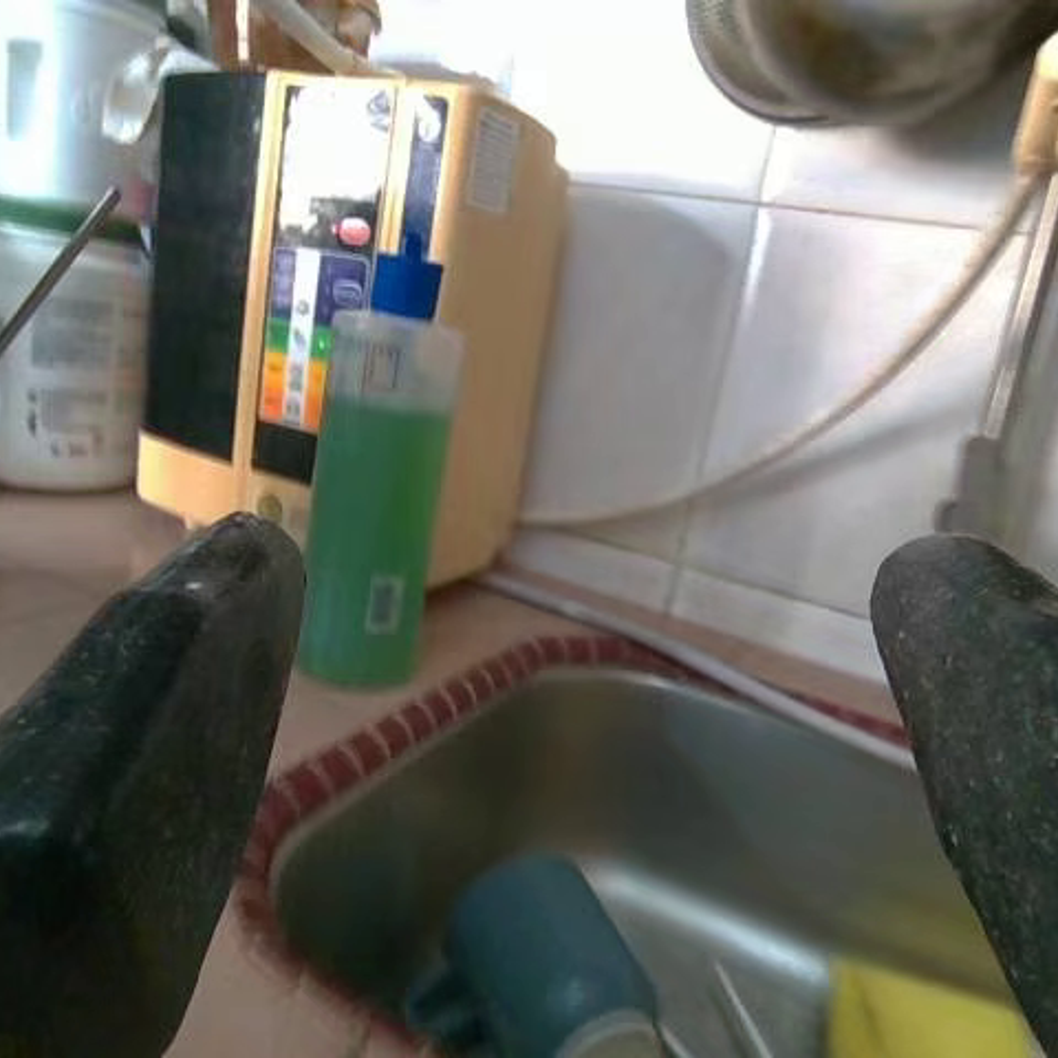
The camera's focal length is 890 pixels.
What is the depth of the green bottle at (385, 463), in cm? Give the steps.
Real size ≈ 5.7 cm
Edge pixels: (318, 455), (442, 471)
Size in pixels = √((442 − 318)² + (471 − 455)²) = 125 px
Depth = focal length × real size ÷ size in pixels = 890 × 5.7 ÷ 125 = 40.6 cm
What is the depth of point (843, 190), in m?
0.530
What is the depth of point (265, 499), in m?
0.523
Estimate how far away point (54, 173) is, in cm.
59.5
